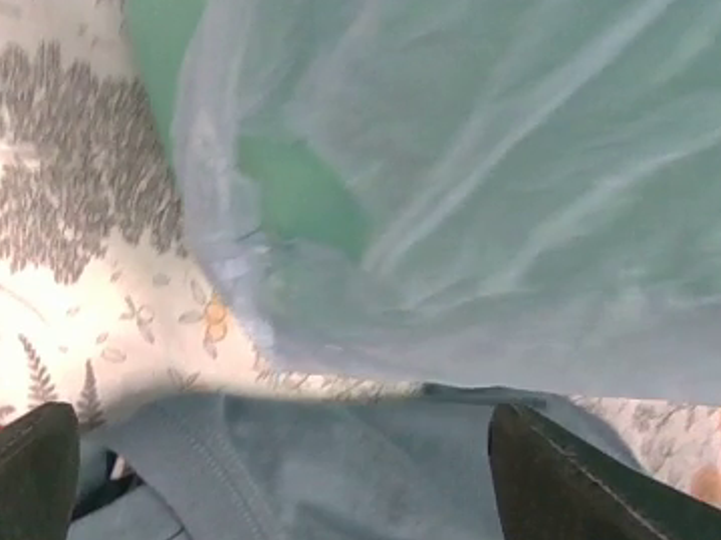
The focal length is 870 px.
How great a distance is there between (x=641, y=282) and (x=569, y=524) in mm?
72

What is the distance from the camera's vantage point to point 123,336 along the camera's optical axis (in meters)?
0.333

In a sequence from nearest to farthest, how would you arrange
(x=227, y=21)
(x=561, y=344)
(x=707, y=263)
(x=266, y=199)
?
(x=707, y=263) → (x=561, y=344) → (x=227, y=21) → (x=266, y=199)

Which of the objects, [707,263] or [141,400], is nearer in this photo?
[707,263]

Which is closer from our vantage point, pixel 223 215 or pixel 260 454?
pixel 223 215

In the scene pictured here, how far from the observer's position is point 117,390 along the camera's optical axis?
33.0 centimetres

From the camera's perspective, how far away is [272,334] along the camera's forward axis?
0.276 meters

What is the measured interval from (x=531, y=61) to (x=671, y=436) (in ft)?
1.455

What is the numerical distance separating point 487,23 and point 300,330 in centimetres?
12.4

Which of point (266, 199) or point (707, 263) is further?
point (266, 199)

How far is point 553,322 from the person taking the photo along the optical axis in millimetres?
186

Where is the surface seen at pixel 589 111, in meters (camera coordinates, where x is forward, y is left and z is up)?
(0.156, -0.040, 0.028)

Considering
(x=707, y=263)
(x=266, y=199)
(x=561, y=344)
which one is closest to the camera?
(x=707, y=263)

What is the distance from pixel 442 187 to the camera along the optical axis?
0.181 metres

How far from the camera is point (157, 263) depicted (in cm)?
34.4

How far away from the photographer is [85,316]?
324 mm

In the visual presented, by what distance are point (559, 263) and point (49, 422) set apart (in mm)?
101

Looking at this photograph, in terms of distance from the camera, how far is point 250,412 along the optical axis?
33.7 cm

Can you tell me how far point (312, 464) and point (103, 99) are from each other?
16.6cm

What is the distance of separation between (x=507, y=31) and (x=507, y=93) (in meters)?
0.011

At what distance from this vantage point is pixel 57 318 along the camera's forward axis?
31.7 cm

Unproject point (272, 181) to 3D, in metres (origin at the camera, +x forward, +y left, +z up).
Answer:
(0.235, 0.024, 0.024)

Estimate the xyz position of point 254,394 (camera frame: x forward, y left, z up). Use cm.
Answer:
(36.7, 4.6, -5.3)
